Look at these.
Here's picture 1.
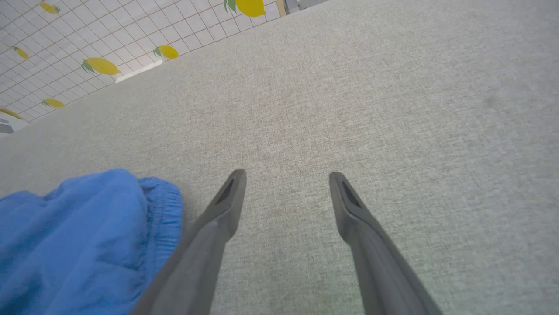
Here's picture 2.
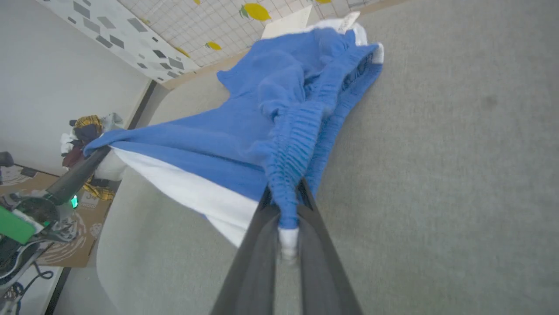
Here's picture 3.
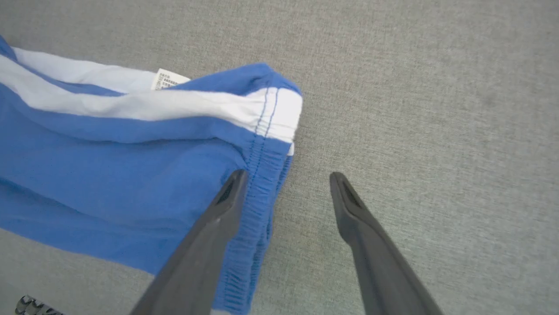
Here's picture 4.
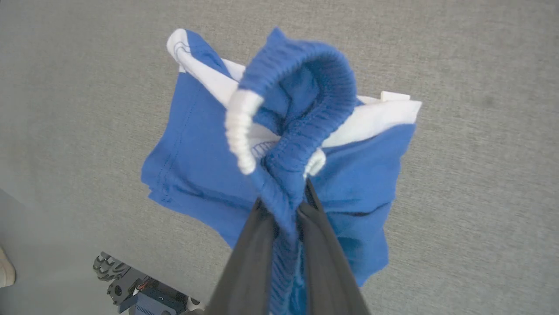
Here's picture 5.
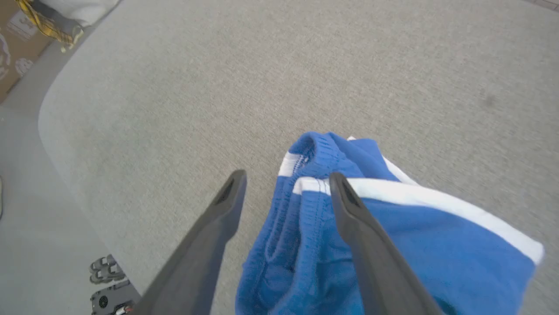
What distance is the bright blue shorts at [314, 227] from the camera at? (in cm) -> 13.1 cm.
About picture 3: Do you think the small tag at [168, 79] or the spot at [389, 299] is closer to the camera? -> The spot at [389, 299].
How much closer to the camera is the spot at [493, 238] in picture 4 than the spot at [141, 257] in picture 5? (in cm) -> 7.3 cm.
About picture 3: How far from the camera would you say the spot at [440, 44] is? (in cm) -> 13.9 cm.
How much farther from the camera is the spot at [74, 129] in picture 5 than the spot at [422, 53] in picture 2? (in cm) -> 9.3 cm.
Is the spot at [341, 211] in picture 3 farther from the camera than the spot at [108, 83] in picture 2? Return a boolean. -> False
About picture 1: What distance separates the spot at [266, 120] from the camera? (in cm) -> 17.7 cm.
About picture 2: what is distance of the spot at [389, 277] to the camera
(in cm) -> 14.4 cm.
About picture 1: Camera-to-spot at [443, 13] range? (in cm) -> 19.2 cm.
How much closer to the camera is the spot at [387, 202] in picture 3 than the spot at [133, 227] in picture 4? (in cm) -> 9.9 cm.
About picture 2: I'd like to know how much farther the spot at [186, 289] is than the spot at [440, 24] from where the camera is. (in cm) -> 5.4 cm.
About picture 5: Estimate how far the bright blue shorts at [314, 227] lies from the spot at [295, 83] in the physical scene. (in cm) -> 14.4 cm.
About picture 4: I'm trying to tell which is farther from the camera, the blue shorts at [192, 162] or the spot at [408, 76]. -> The blue shorts at [192, 162].
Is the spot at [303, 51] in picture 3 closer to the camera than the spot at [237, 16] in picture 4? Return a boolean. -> True
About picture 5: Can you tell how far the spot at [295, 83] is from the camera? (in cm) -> 21.6 cm.
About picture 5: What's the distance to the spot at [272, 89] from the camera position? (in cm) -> 21.9 cm.
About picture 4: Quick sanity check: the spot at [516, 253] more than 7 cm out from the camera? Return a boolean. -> True
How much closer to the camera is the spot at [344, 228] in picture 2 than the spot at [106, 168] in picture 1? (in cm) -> 3.4 cm.
